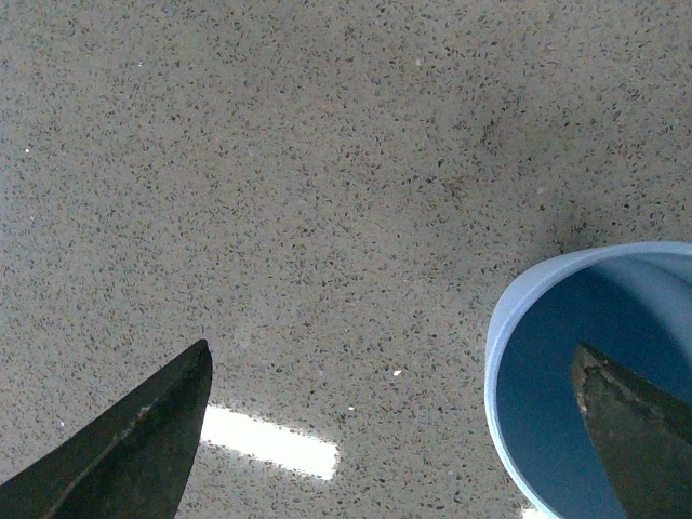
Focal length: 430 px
**Give me the range from the camera to the spot at pixel (158, 480). Answer in m.**
The camera is separated from the spot at pixel (158, 480) by 0.077 metres.

**Give me the range from the camera to the spot at pixel (311, 294). Answer in m.**
The range from the camera to the spot at pixel (311, 294) is 0.230 metres.

**Find the distance between the spot at pixel (361, 227) and the camera. Answer in m.**
Seen from the camera, the spot at pixel (361, 227) lies at a depth of 0.224 metres.

**What's the distance between the spot at pixel (671, 367) and the spot at pixel (519, 262)? Answer in m.**
Going straight from the spot at pixel (671, 367) to the spot at pixel (519, 262) covers 0.072 metres.

